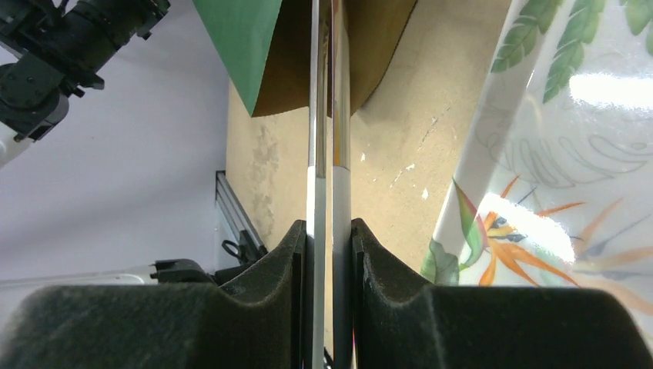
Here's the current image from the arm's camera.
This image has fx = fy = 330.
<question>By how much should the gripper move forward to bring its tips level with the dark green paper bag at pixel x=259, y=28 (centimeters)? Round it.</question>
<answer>12 cm</answer>
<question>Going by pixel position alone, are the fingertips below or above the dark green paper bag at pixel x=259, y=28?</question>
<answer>below</answer>
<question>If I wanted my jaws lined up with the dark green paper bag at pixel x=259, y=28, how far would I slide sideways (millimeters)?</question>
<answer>43 mm to the left</answer>
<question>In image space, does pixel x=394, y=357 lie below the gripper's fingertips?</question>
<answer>yes</answer>
